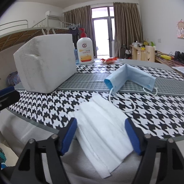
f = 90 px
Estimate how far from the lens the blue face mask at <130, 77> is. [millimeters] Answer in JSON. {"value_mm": 220}
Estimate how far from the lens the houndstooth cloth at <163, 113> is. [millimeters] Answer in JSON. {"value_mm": 116}
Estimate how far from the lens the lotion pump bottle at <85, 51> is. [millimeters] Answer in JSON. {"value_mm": 408}
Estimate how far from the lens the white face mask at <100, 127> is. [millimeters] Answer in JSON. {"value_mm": 111}
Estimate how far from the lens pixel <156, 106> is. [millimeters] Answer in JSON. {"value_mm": 136}
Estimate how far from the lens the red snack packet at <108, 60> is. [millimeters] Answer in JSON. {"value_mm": 392}
